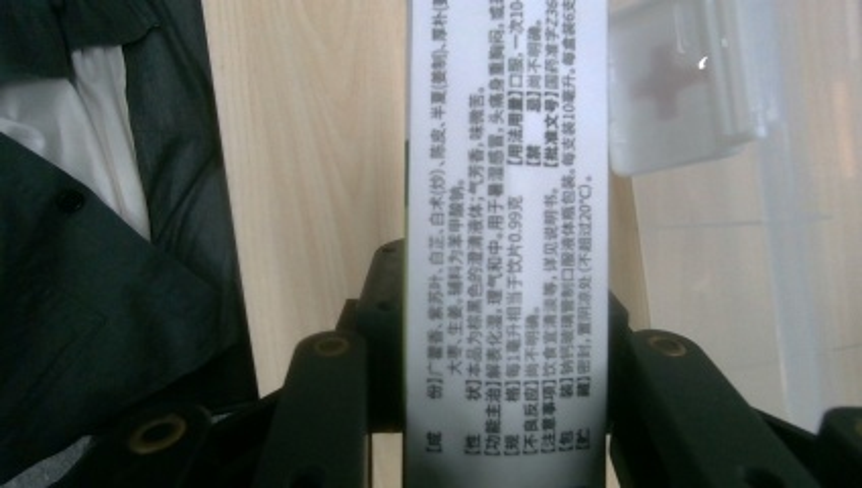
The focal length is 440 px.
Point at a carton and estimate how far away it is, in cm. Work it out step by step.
Position in the image: (505, 234)
Edges: (407, 244), (608, 244)
Span in the image = 608 − 407 = 201 px
True span ≈ 3.1 cm
Depth = focal length × true span / span in the image = 440 × 3.1 / 201 = 6.8 cm
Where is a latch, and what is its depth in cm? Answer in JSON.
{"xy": [680, 145], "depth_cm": 17.3}
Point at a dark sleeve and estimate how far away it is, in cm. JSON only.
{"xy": [100, 253], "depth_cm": 27.9}
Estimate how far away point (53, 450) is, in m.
0.266
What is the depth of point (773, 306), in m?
0.260
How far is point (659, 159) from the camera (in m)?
0.179
